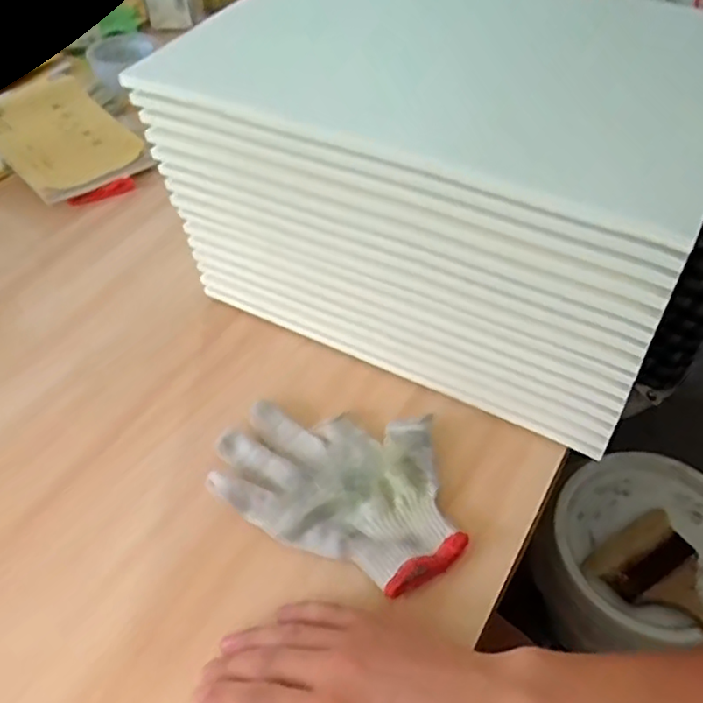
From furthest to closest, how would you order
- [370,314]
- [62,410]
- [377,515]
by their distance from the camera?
1. [62,410]
2. [370,314]
3. [377,515]

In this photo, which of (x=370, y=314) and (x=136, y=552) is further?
(x=370, y=314)

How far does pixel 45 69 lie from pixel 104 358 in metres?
0.482

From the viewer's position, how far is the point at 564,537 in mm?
774

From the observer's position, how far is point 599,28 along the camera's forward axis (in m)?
0.441

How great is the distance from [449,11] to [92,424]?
1.440 ft

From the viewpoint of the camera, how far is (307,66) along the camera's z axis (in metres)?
0.583

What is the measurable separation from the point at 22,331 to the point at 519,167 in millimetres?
462

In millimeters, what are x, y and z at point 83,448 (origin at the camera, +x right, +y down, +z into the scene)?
(-210, 77, 516)

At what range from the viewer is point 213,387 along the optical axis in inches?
21.06

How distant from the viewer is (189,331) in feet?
1.888

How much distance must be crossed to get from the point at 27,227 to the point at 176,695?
1.625 ft

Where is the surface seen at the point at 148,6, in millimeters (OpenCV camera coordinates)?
(-299, -510, 972)

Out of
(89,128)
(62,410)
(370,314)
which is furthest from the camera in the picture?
(89,128)

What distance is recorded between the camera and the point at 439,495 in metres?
0.446

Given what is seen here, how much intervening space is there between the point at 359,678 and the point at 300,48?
50.4cm

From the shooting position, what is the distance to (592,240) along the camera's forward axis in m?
0.326

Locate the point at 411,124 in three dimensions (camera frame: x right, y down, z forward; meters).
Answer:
(0.055, -0.207, 0.584)

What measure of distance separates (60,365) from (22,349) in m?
0.042

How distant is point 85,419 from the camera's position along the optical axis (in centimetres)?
53.2

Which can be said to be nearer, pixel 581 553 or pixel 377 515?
pixel 377 515

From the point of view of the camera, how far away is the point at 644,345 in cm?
35.9
